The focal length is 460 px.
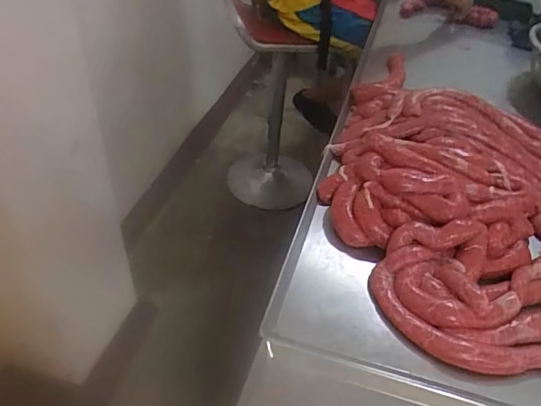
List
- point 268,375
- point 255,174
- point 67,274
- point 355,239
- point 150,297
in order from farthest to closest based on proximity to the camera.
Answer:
1. point 255,174
2. point 150,297
3. point 67,274
4. point 355,239
5. point 268,375

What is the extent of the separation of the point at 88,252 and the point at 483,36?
47.19 inches

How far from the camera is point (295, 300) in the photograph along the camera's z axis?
1.978 ft

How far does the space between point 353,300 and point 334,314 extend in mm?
35

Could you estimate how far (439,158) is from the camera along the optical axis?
72.4cm

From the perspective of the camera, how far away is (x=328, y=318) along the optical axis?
58.7 centimetres

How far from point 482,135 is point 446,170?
15.6 cm

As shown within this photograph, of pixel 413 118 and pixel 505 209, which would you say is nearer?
pixel 505 209

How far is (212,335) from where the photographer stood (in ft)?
4.929

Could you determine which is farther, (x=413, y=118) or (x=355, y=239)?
(x=413, y=118)

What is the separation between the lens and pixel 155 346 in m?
1.485

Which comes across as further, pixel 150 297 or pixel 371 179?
pixel 150 297

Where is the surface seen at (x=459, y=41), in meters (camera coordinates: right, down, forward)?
(0.567, -0.483, 1.357)

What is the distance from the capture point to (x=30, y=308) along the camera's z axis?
1.039 meters

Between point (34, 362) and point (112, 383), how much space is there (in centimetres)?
32.2

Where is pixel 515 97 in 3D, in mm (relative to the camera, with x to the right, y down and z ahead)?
(618, -268, 1136)

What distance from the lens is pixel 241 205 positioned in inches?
75.53

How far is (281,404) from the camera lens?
0.509 meters

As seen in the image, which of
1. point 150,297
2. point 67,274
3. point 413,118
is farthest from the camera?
point 150,297

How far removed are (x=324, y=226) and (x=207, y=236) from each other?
1.101 m

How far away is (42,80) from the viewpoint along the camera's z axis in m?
0.922

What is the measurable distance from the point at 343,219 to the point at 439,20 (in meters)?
1.033

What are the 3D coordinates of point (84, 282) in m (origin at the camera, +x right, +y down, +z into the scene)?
(-0.415, 0.179, 1.072)
